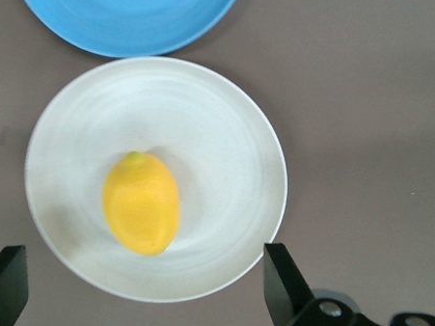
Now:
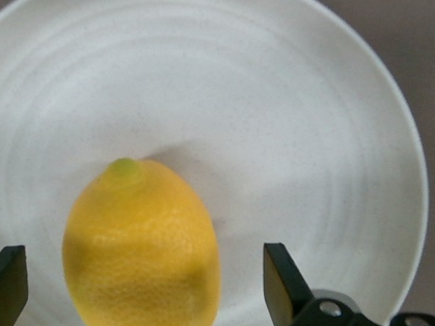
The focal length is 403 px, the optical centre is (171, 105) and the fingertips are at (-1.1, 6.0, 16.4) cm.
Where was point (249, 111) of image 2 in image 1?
[202, 131]
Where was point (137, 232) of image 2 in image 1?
[137, 185]
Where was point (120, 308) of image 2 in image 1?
[128, 220]
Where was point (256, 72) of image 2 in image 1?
[206, 110]
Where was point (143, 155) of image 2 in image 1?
[144, 150]
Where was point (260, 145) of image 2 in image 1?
[207, 148]
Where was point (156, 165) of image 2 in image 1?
[150, 155]
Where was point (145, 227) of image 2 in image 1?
[142, 183]
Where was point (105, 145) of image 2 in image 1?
[125, 144]
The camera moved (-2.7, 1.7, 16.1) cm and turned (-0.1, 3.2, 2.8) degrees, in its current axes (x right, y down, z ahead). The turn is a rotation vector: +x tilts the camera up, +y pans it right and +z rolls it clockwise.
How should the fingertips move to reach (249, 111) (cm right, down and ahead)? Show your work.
Same point in image 1: (202, 131)
Lens distortion: small
Corrected for the turn = (202, 131) rotated by (0.1, -3.2, -2.8) degrees = (181, 129)
Parallax in x = 181 − 249 = -68 px
Pixels from centre = 181 − 171 = 10 px
Depth = (focal length × move right − pixels from centre × move ahead) / parallax = (403 × (-2.7) − 10 × 16.1) / (-68) = (-1088.1 − 161) / (-68) = -1249.1 / (-68) = 18.4 cm
Right of the camera = (x − centre x) × depth / focal length = (249 − 171) × 18.4 / 403 = 3.6 cm
Down from the camera = (y − centre y) × depth / focal length = (111 − 105) × 18.4 / 403 = 0.3 cm
From the fingertips = (right, down, depth) − fingertips = (3.6, 0.3, 18.4) − (-1.1, 6.0, 16.4) = (4.7, -5.7, 2.0) cm
Between the fingers? no
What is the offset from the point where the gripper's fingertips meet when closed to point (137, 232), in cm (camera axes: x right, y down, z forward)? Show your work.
Same point in image 1: (137, 185)
Lens distortion: small
Corrected for the turn = (137, 185) rotated by (0.1, -3.2, -2.8) degrees = (118, 187)
Parallax in y = 187 − 232 = -45 px
Pixels from centre = 187 − 105 = 82 px
Depth = (focal length × move down − pixels from centre × move ahead) / parallax = (403 × 1.7 − 82 × 16.1) / (-45) = (685.1 − 1320.2) / (-45) = -635.1 / (-45) = 14.1 cm
Right of the camera = (x − centre x) × depth / focal length = (137 − 171) × 14.1 / 403 = -1.2 cm
Down from the camera = (y − centre y) × depth / focal length = (232 − 105) × 14.1 / 403 = 4.4 cm
From the fingertips = (right, down, depth) − fingertips = (-1.2, 4.4, 14.1) − (-1.1, 6.0, 16.4) = (-0.1, -1.6, -2.3) cm
Between the fingers? maybe
